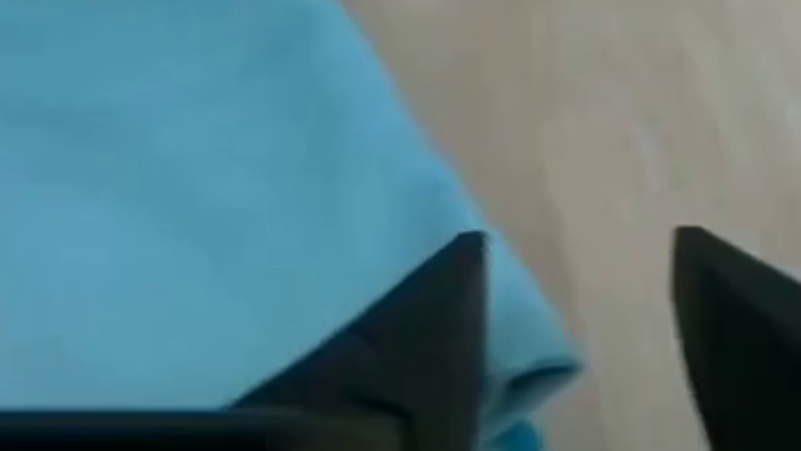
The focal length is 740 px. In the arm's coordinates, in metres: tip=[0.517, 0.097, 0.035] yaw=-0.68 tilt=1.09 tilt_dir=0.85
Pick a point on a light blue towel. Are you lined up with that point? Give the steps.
Light blue towel: pixel (195, 188)
Spot straight below the gripper: (549, 357)
Offset right in the picture ≈ -0.073 m
Offset up in the picture ≈ 0.036 m
Picture right, in the arm's axes = (cos(yaw), sin(yaw)) = (cos(-0.68), sin(-0.68)) = (0.778, -0.629)
Picture up, in the arm's axes = (-sin(yaw), cos(yaw)) = (0.629, 0.778)
Move = offset right × picture right + offset up × picture up = -0.073 × (0.778, -0.629) + 0.036 × (0.629, 0.778) = (-0.034, 0.074) m
Target = tip + move = (0.517, 0.097) + (-0.034, 0.074) = (0.483, 0.171) m
Length of the move = √((-0.034)² + 0.074²) = 0.081 m
Lined up (within 0.02 m)? 0.081 ≥ 0.02, so no
